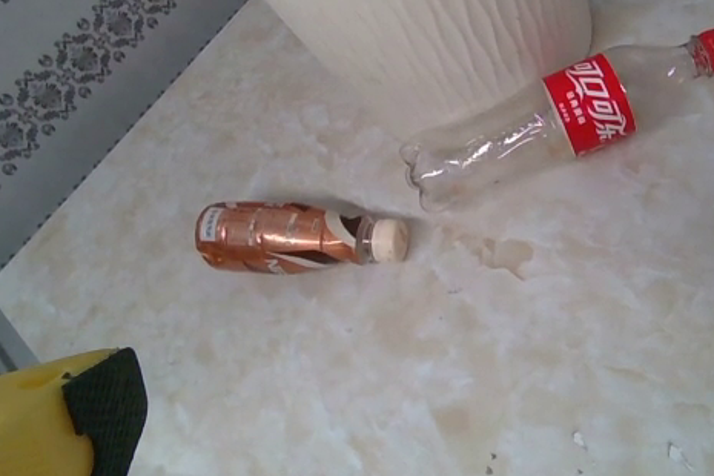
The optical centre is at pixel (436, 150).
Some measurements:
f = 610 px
Tell me the x, y, z offset in cm from the gripper's fingertips to the red label, along camera axes x right, y down, z forward. Answer: (10.1, -7.3, 31.3)
Using a camera-centered coordinate system with x right, y down, z forward, where is the brown bottle, in cm? Answer: (-14.6, 6.5, 45.6)
